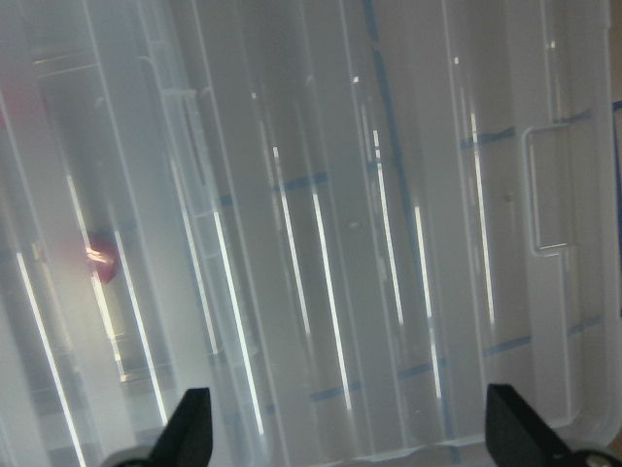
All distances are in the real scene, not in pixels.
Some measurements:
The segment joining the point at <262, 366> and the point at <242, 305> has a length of 7.4 centimetres.
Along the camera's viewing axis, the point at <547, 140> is 48.7 centimetres out.
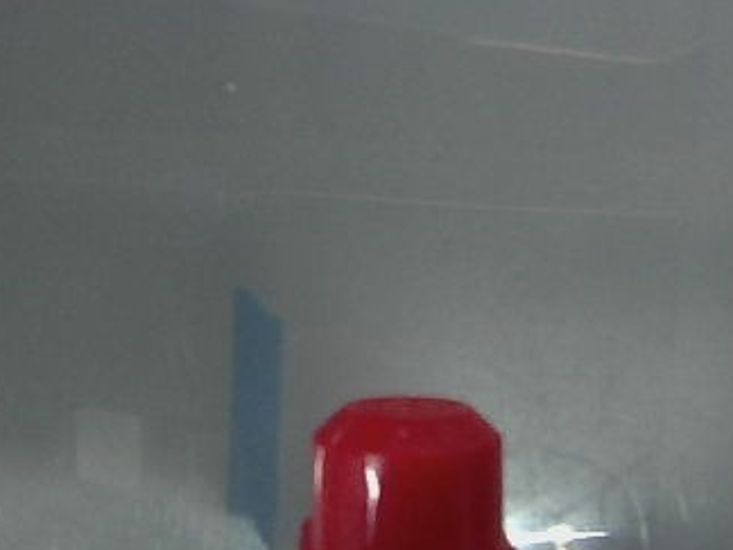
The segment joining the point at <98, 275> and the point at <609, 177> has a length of 10.3 centimetres.
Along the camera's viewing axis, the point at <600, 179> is 21.1 centimetres out.
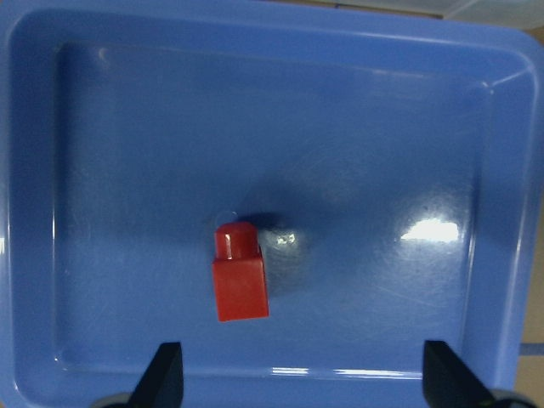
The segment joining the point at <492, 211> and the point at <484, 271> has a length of 4.2 centimetres.
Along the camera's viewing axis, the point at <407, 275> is 27.6 centimetres out.
